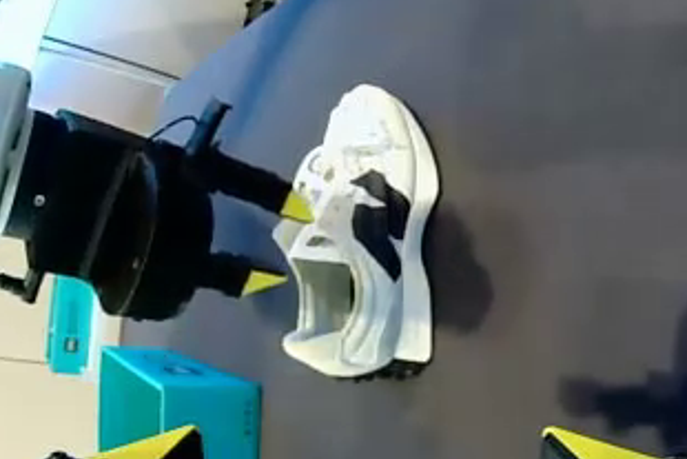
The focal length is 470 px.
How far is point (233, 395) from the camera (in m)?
0.566
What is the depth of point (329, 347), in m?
0.366
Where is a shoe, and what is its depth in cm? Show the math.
Position in the image: (368, 182)
Opposite edges: (275, 230), (422, 234)
Apparent span = √((422 - 275)² + (234 - 230)²) = 147 px
True span ≈ 13.1 cm
Distance = focal length · true span / apparent span = 470 · 13.1 / 147 = 41.9 cm
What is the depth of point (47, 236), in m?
0.173
